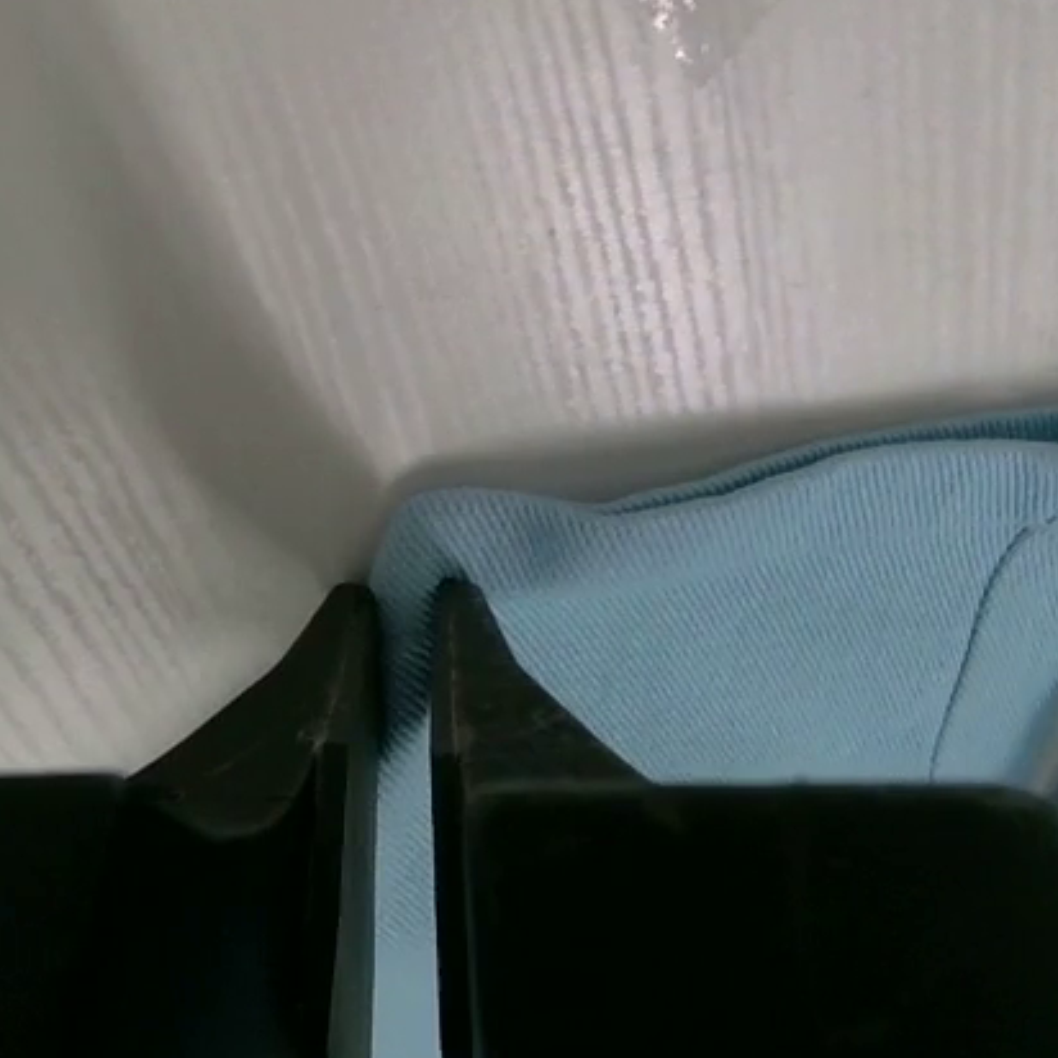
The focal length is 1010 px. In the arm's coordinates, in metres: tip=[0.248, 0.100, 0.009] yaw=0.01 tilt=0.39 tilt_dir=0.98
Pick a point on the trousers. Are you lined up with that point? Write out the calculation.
Trousers: at (781, 604)
Where the gripper would land: (414, 599)
Offset right in the image ≈ 0.059 m
Offset up in the image ≈ -0.009 m
Image right, in the arm's axes = (cos(yaw), sin(yaw)) = (cos(0.01), sin(0.01)) = (1.000, 0.010)
Image up, in the arm's axes = (-sin(yaw), cos(yaw)) = (-0.010, 1.000)
Move = offset right * image right + offset up * image up = 0.059 * (1.000, 0.010) + (-0.009) * (-0.010, 1.000) = (0.059, -0.008) m
Target = tip + move = (0.248, 0.100) + (0.059, -0.008) = (0.307, 0.092) m
Length of the move = sqrt(0.059^2 + (-0.008)^2) = 0.060 m
Lined up (within 0.02 m)? 0.060 >= 0.02, so no
